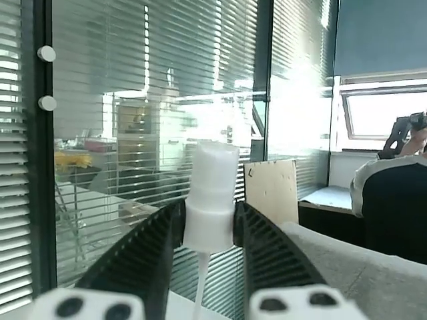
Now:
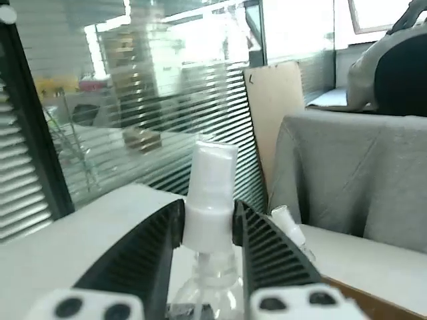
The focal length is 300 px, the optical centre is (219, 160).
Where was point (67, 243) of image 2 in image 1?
out of view
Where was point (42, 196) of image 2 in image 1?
[29, 271]
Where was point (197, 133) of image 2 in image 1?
hidden
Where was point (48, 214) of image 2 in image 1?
[29, 291]
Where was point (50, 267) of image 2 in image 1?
out of view
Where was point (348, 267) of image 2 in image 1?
out of view
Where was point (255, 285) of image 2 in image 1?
on the gripper
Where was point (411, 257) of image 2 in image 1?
out of view
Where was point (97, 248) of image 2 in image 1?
out of view
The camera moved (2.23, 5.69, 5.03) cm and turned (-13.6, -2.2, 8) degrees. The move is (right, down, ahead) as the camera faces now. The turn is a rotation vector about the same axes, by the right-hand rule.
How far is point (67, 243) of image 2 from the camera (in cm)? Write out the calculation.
Same point in image 1: out of view, so can't triangulate
Depth ≈ 60.1 cm
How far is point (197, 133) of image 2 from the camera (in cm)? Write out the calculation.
Same point in image 1: hidden, so can't triangulate
Depth ≈ 103.8 cm
